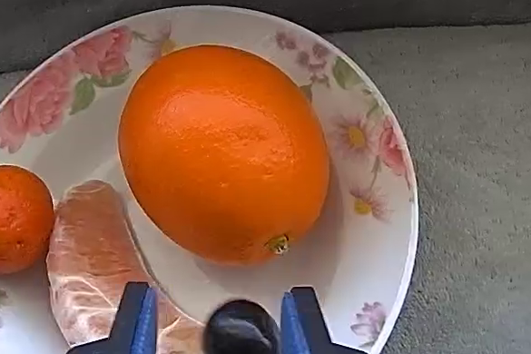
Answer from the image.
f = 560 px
Mirror the photo across its vertical centre line. From the peeled segment, which way is the big orange at 221,142 now, right or left? left
If a strip of tape covers one side edge of the picture far enough to hide the big orange at 221,142 but not the peeled segment, which edge is it on: right or left? right
If you crop this photo from the bottom edge upward, is the big orange at 221,142 the last of the two to be cut away, compared with the peeled segment? yes
